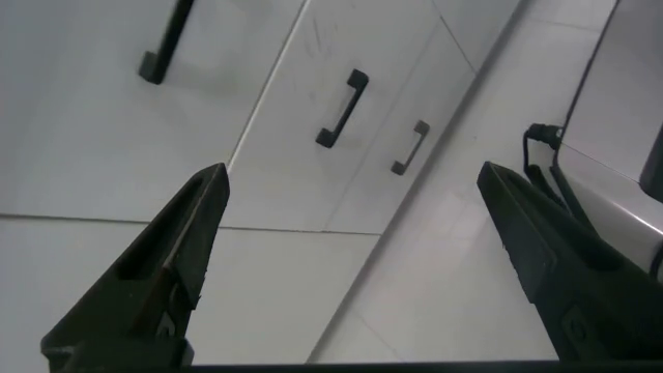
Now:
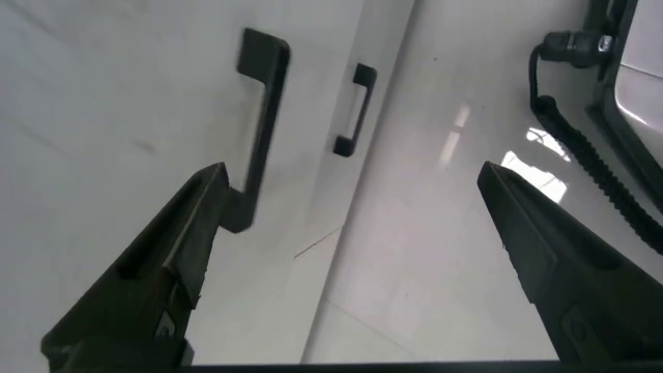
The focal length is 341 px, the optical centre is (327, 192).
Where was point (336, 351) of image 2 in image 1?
[346, 354]
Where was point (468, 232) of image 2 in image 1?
[477, 268]
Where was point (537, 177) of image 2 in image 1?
hidden
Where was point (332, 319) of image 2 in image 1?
[350, 324]
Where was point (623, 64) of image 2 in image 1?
[570, 140]
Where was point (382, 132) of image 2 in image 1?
[426, 180]
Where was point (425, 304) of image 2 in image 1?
[431, 322]
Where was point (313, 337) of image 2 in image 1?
[329, 337]
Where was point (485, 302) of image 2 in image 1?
[480, 329]
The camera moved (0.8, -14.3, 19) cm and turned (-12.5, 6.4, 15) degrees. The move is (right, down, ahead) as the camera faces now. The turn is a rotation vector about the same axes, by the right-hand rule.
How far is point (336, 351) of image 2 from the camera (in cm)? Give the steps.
Same point in image 1: (346, 354)
Lens distortion: small
With the camera's turn undone = (346, 354) rotated by (12.5, -6.4, -15) degrees = (337, 266)
Disparity in y = 266 - 351 = -85 px
Pixels from centre = 266 - 192 = 74 px
Depth = (focal length * move down - pixels from centre * move ahead) / disparity = (341 * (-14.3) - 74 * 19) / (-85) = (-4876.3 - 1406) / (-85) = -6282.3 / (-85) = 73.9 cm
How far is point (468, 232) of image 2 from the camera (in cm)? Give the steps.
Same point in image 1: (477, 268)
Lens distortion: small
With the camera's turn undone = (477, 268) rotated by (12.5, -6.4, -15) degrees = (436, 157)
Disparity in y = 157 - 232 = -75 px
Pixels from centre = 157 - 192 = -35 px
Depth = (focal length * move down - pixels from centre * move ahead) / disparity = (341 * (-14.3) - (-35) * 19) / (-75) = (-4876.3 - (-665)) / (-75) = -4211.3 / (-75) = 56.2 cm
